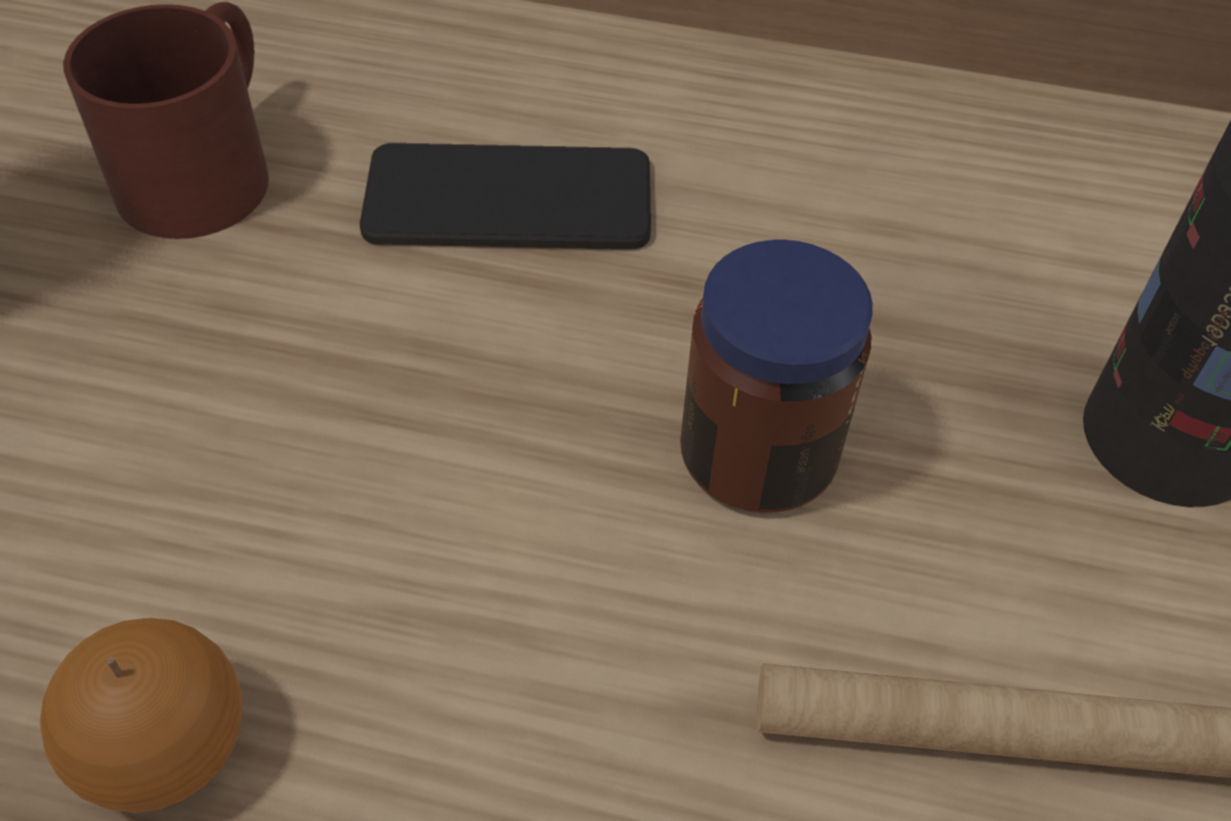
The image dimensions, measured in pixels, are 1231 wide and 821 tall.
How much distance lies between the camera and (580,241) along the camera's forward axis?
2.054 ft

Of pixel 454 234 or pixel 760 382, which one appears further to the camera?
pixel 454 234

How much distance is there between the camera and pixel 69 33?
727 millimetres

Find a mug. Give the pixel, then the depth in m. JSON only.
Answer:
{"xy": [183, 139], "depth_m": 0.585}

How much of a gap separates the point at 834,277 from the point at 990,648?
0.159m

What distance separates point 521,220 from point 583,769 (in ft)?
0.920

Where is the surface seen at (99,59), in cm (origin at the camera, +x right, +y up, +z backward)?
(-24.7, 16.8, -61.1)

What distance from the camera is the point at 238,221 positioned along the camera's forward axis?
25.09 inches

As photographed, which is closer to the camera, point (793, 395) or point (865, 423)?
point (793, 395)

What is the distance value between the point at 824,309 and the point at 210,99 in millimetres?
301

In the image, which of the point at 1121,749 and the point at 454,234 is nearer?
the point at 1121,749

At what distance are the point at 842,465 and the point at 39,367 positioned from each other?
36.2cm

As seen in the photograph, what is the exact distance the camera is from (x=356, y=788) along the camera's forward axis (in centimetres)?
46.2

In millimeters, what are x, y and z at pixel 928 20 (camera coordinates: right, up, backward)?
(434, 541, -1773)

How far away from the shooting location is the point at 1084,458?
0.561 meters

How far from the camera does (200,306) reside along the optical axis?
0.603 metres

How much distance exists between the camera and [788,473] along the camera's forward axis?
51.0 centimetres

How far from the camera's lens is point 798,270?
48.6 centimetres
